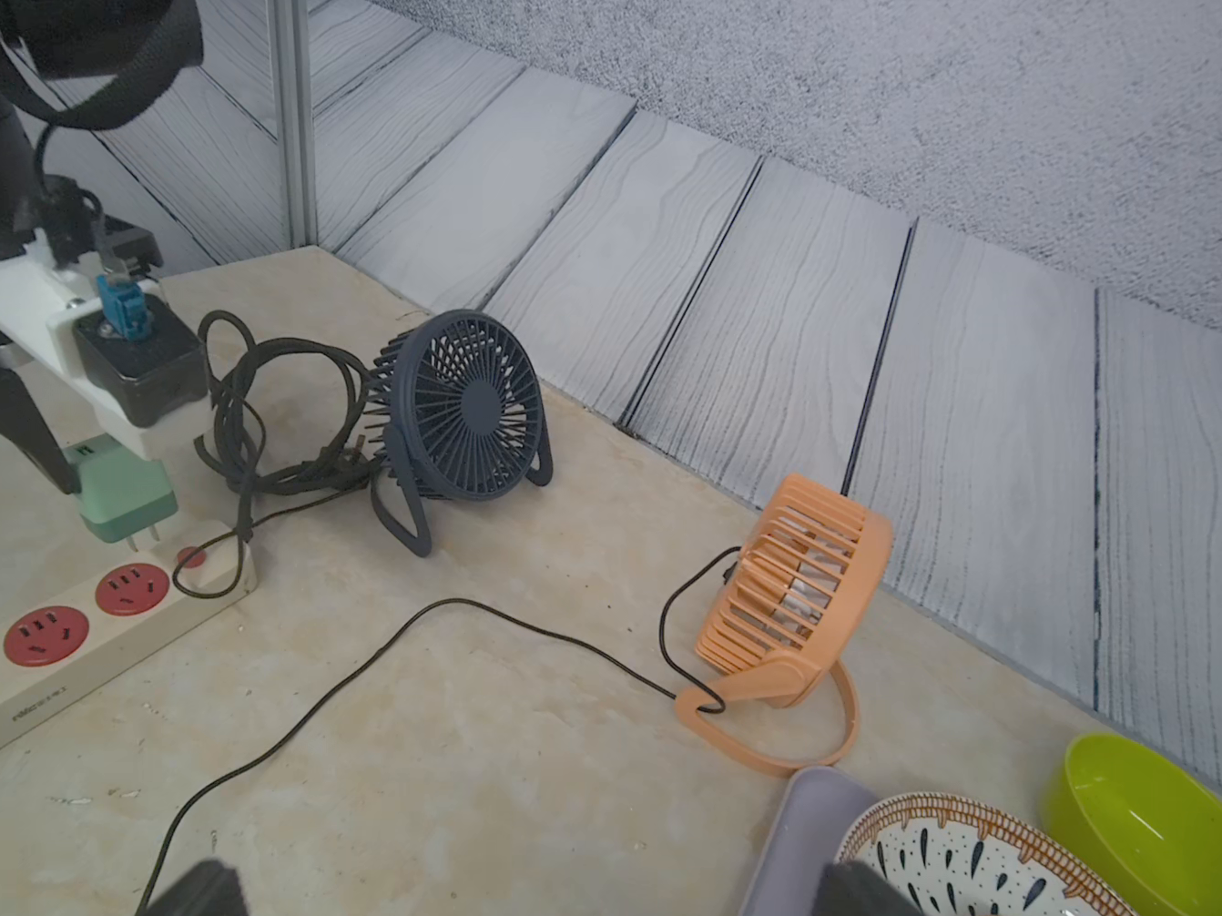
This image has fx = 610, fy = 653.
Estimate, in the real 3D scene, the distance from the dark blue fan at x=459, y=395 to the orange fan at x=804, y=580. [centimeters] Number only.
24.3
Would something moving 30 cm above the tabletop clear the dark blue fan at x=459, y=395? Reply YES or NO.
YES
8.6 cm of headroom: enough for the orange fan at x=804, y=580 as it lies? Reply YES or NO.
NO
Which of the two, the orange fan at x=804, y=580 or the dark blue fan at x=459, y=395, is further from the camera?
dark blue fan
